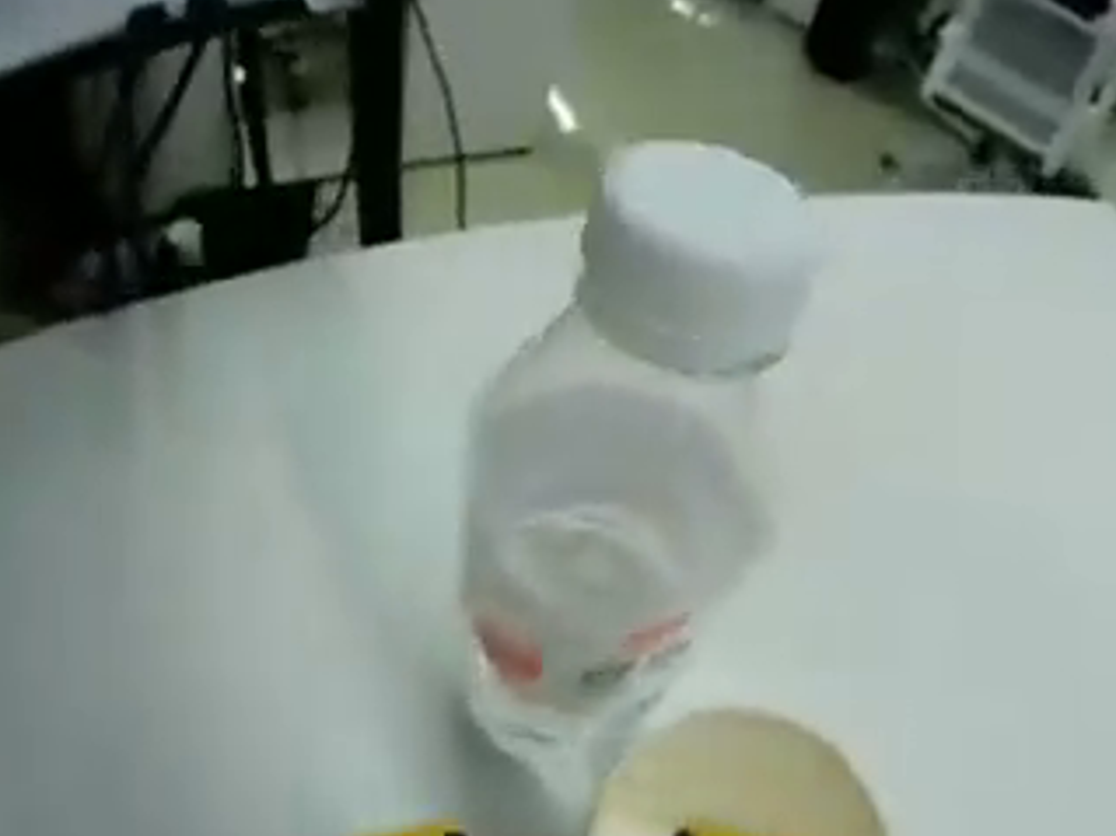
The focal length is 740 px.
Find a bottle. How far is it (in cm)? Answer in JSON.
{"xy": [620, 515], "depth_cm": 11.5}
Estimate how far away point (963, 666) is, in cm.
25.6
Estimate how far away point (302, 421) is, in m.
0.287
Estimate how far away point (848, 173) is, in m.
2.105
